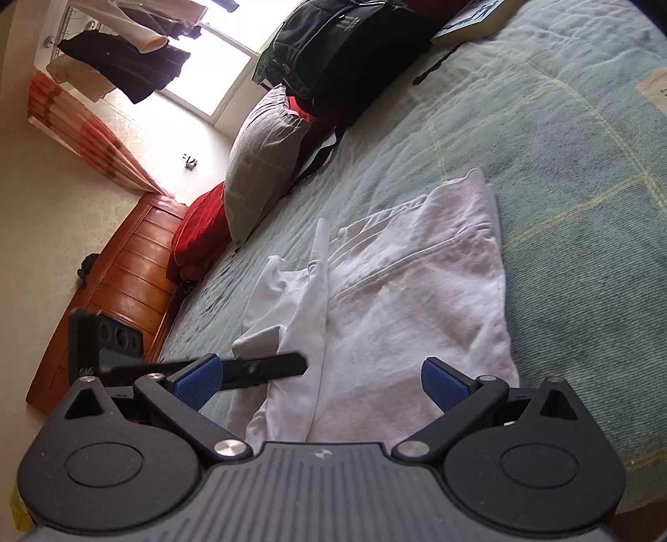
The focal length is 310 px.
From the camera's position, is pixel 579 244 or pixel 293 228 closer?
pixel 579 244

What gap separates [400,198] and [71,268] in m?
1.764

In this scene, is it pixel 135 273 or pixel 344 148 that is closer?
pixel 344 148

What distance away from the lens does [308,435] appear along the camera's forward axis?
0.215 metres

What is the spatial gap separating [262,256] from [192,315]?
1.705ft

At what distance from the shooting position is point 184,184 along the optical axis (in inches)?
84.99

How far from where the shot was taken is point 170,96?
2.437 m

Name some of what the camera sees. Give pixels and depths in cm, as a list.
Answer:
- pillow [267, 163]: 78.0 cm

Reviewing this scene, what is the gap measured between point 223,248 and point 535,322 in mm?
1169

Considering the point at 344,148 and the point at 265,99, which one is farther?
the point at 265,99

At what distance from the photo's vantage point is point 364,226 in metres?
0.309

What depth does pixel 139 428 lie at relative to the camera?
0.052m

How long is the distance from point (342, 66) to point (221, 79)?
254.8 centimetres

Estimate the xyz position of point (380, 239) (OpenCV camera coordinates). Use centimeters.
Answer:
(5.1, -3.9, 27.0)

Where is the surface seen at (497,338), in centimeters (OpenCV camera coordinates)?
(8.6, 2.8, 13.5)

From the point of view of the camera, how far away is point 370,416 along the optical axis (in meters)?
0.184

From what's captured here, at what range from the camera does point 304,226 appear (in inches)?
19.95

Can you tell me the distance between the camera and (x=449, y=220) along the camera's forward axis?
0.206 meters
